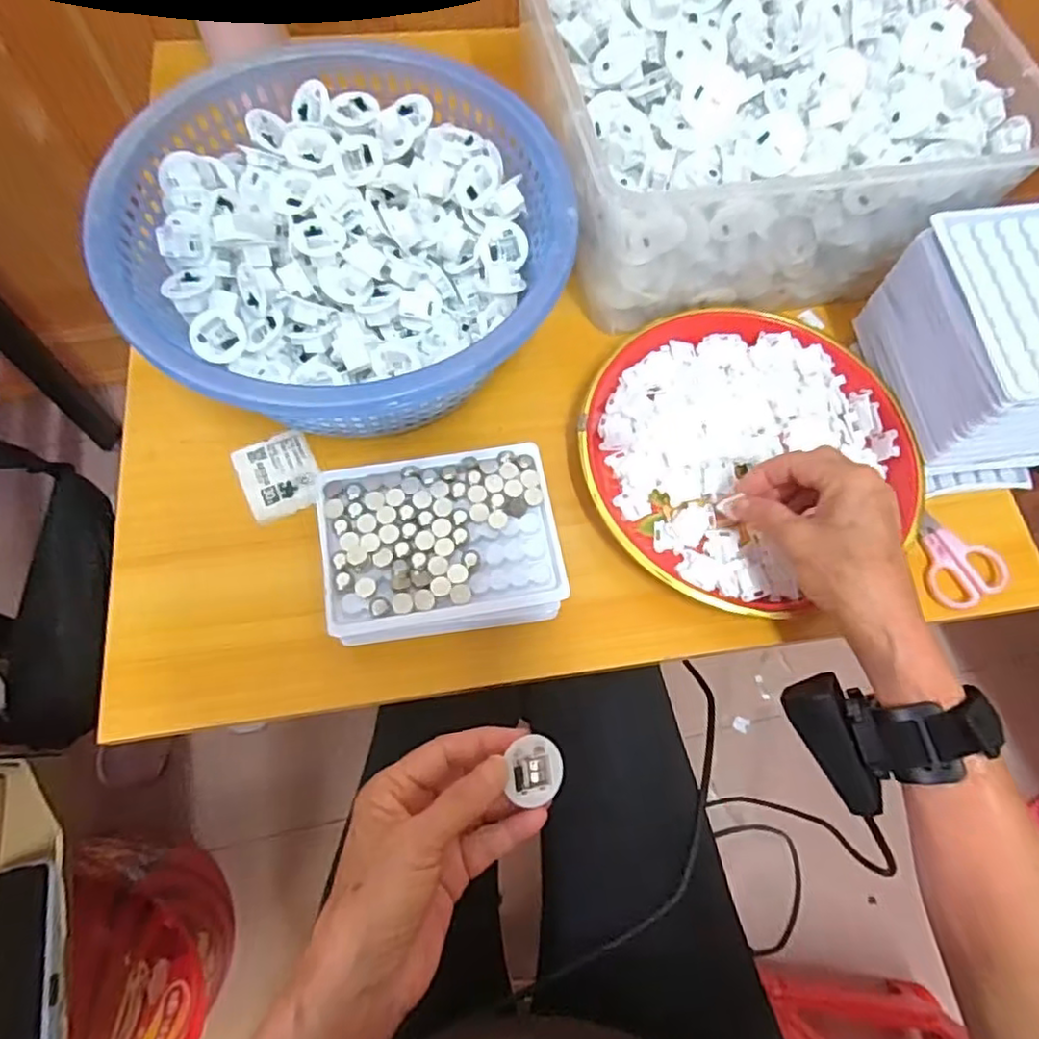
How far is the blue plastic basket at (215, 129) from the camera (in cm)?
43.4
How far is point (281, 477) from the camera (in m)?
0.431
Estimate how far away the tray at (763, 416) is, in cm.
44.0
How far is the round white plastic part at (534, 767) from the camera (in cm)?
32.8
